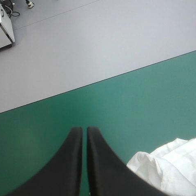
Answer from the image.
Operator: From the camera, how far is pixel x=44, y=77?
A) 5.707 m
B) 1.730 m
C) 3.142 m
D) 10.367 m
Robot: B) 1.730 m
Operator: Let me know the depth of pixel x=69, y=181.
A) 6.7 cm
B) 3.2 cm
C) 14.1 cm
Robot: A) 6.7 cm
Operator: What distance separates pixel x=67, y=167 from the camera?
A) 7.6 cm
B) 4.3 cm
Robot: A) 7.6 cm
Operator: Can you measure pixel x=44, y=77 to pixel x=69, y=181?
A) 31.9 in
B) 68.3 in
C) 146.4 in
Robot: B) 68.3 in
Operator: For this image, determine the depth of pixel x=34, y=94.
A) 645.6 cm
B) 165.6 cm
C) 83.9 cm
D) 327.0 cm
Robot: B) 165.6 cm
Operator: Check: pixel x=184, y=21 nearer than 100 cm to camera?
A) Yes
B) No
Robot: B) No
